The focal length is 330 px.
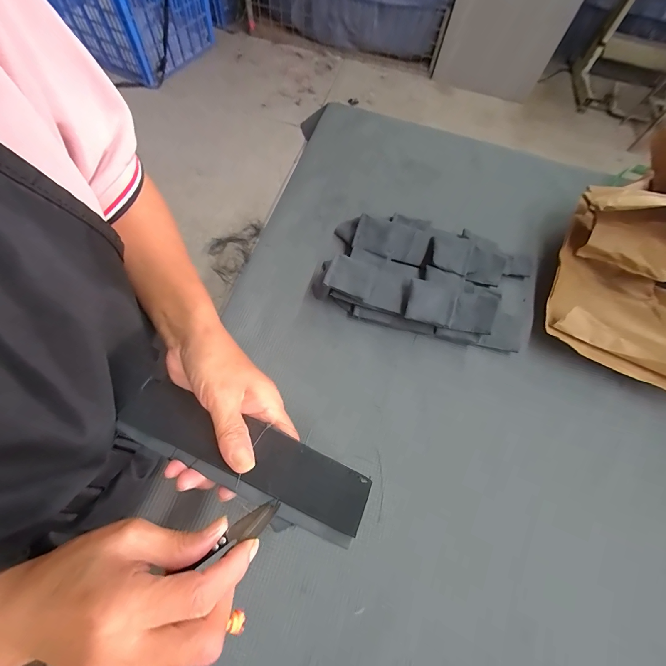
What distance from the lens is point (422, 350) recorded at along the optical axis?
393 millimetres

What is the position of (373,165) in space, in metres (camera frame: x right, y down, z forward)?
(0.070, -0.292, 0.570)

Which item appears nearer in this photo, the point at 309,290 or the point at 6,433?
the point at 6,433

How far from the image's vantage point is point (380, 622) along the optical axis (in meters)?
0.29

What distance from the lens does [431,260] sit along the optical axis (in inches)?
16.13

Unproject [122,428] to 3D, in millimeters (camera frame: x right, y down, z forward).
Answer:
(-152, 69, 237)

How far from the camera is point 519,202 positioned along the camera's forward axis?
49.2 centimetres

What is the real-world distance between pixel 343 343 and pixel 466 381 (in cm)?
15.1

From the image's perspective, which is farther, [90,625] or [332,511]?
[332,511]

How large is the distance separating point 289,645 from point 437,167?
0.62m

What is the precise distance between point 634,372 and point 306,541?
38.7 cm

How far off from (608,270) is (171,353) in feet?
1.78

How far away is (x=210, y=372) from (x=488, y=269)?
0.36 m

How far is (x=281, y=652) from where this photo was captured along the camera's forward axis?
0.26m

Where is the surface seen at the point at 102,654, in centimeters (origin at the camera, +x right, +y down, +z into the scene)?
(-10.0, 13.9, 14.2)

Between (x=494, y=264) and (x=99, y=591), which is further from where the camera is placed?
(x=494, y=264)

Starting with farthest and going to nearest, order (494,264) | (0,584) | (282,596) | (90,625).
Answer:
1. (494,264)
2. (282,596)
3. (0,584)
4. (90,625)

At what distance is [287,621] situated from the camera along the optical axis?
27.1 centimetres

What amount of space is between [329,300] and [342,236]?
0.341 feet

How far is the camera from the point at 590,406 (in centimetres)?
35.2

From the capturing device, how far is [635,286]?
0.44 metres

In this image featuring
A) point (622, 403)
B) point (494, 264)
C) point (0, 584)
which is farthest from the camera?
point (494, 264)

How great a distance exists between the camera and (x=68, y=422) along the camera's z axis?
0.18 metres
